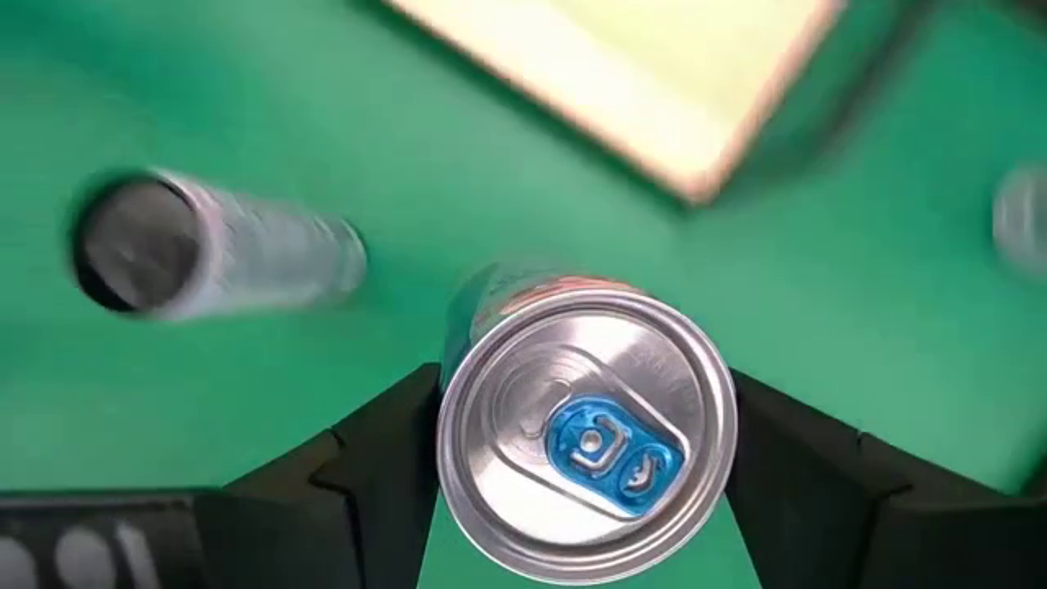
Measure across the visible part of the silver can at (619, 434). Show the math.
Actual span ≈ 5.1 cm
Opposite edges: (440, 415), (733, 447)
Span in pixels = √((733 - 440)² + (447 - 415)²) = 295 px
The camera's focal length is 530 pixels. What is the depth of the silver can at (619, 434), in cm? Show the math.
Depth = focal length × actual span / span in pixels = 530 × 5.1 / 295 = 9.2 cm
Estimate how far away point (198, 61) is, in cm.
35.2
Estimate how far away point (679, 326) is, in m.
0.09
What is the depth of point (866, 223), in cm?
32.5
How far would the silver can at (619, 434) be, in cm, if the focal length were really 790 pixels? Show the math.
Depth = focal length × actual span / span in pixels = 790 × 5.1 / 295 = 13.7 cm
